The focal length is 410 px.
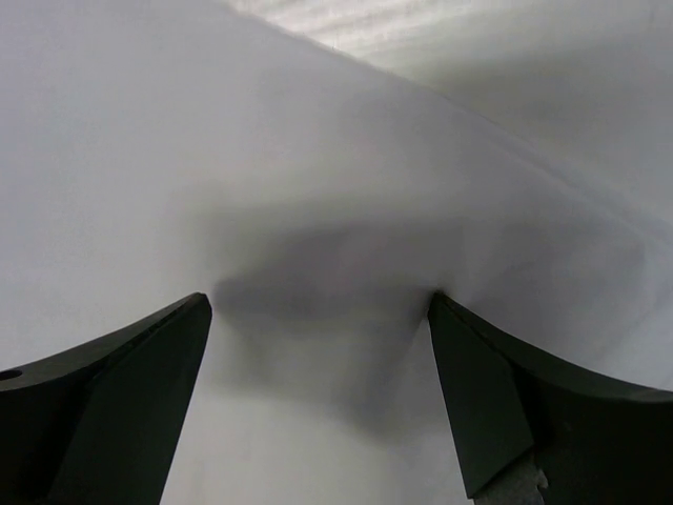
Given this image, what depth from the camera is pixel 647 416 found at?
0.155ft

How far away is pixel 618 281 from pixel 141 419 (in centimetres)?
14.8

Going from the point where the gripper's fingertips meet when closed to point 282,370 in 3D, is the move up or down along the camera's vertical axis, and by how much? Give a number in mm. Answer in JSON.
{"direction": "down", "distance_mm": 31}

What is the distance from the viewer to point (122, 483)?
0.090 meters

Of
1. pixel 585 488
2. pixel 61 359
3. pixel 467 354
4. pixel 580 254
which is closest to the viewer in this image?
pixel 585 488

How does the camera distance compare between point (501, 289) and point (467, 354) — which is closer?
point (467, 354)

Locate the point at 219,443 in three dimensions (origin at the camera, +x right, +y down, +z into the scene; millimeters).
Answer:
(-57, 90, 200)

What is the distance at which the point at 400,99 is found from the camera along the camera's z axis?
4.87 inches

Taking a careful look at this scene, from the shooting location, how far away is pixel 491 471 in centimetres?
9.3

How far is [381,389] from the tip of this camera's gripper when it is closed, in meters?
0.049

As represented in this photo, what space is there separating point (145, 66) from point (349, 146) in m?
0.072

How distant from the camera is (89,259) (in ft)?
0.553

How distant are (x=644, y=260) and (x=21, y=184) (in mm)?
226

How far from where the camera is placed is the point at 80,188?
0.511 ft

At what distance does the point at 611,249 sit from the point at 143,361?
5.55 inches

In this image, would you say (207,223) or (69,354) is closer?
(69,354)

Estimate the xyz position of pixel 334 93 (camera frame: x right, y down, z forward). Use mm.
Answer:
(-1, -51, 126)

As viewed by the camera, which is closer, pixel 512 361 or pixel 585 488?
pixel 585 488

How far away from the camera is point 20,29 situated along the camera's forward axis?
13.5cm

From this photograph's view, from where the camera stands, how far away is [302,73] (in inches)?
4.94

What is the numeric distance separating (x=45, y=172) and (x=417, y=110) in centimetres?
14.0

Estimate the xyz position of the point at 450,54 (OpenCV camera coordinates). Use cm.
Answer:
(3.2, -5.8, 11.7)

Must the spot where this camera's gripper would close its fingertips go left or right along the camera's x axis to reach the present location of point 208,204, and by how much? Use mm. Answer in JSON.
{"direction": "left", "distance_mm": 40}

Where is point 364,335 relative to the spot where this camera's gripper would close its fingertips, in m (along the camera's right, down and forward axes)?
(0.017, 0.013, 0.011)

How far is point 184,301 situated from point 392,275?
71 mm

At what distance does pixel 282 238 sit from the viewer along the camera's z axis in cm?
14.9

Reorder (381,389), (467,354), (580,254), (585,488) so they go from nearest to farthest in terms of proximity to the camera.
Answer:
1. (585,488)
2. (467,354)
3. (580,254)
4. (381,389)
